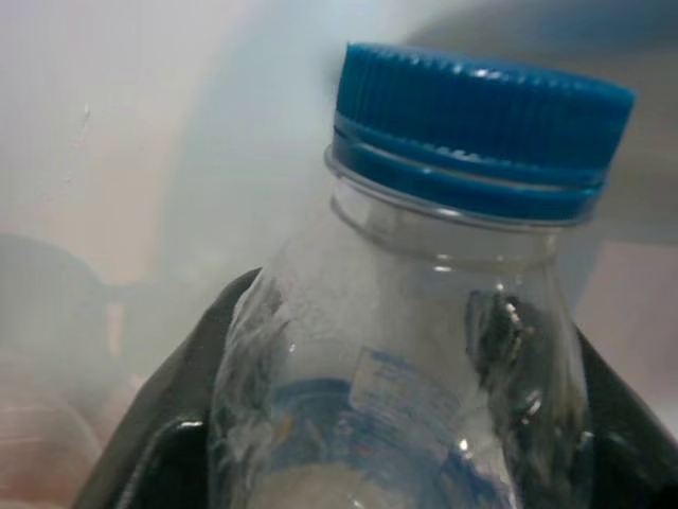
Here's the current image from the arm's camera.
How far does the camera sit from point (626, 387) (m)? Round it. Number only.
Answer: 0.07
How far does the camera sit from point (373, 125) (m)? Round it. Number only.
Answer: 0.06
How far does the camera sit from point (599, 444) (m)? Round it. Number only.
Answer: 0.06
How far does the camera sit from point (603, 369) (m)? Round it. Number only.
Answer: 0.07
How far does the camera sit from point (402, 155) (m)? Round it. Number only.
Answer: 0.06
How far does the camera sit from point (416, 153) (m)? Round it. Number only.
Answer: 0.06
